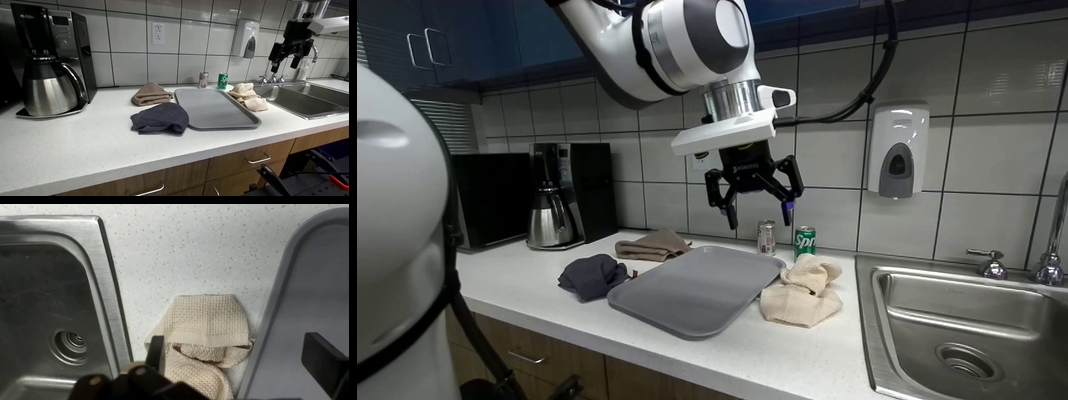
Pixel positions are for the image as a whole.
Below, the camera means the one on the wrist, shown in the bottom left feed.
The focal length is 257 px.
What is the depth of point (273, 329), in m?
0.380
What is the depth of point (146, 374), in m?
0.111
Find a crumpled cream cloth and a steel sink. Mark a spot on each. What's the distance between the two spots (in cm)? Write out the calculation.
Crumpled cream cloth: pixel (204, 322), depth ≈ 36.6 cm
Steel sink: pixel (109, 280), depth ≈ 38.4 cm
Difference in the image plane ≈ 15.5 cm
Depth difference = 38.4 − 36.6 = 1.8 cm
Straight-line distance = √(difference in the image plane² + depth difference²) = √(15.5² + 1.8²) = 15.6 cm
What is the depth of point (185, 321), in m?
0.375
